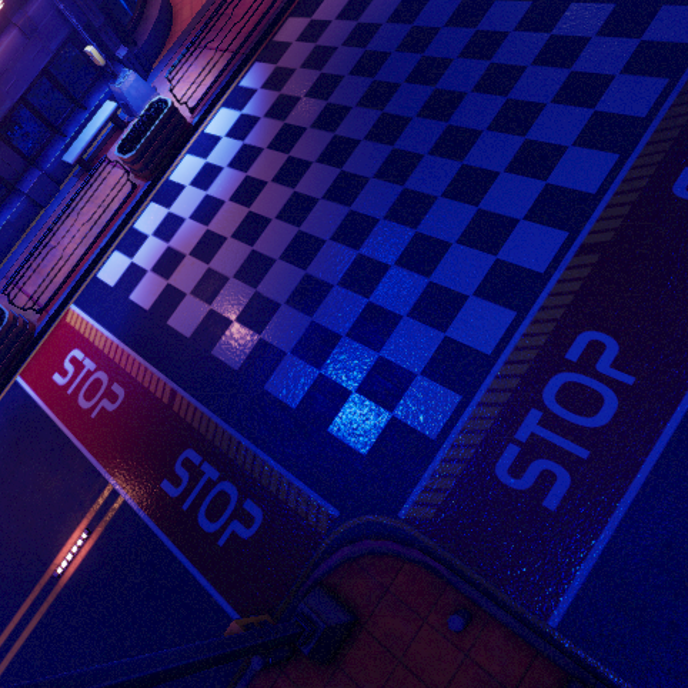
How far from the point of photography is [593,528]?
6.71 m

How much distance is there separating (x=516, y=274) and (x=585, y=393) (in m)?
2.55

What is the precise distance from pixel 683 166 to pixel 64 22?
16797 mm

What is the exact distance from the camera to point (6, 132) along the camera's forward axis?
1462 cm

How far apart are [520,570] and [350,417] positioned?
377 cm

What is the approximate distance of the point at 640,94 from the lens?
968 cm

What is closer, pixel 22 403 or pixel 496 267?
pixel 496 267

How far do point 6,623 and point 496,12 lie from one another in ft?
60.0

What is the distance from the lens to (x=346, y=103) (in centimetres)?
1261

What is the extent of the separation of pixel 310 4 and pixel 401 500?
1516cm

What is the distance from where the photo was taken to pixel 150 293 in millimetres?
12169

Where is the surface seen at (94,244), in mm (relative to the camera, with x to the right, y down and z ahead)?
(-7533, -2931, 13641)

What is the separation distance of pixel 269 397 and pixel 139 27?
1504 cm

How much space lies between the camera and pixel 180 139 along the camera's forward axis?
1431 cm

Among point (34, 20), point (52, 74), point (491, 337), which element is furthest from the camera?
point (52, 74)

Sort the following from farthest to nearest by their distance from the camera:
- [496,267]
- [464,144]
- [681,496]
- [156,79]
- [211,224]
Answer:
[156,79]
[211,224]
[464,144]
[496,267]
[681,496]

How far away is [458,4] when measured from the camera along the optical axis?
499 inches

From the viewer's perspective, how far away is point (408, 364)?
8.80m

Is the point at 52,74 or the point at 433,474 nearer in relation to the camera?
the point at 433,474

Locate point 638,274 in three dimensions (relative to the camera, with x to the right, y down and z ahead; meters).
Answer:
(4.91, -1.11, 8.16)

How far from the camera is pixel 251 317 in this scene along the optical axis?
34.8 feet

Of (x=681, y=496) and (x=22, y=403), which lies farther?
(x=22, y=403)

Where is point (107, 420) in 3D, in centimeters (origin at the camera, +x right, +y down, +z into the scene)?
(-585, 191, 1078)
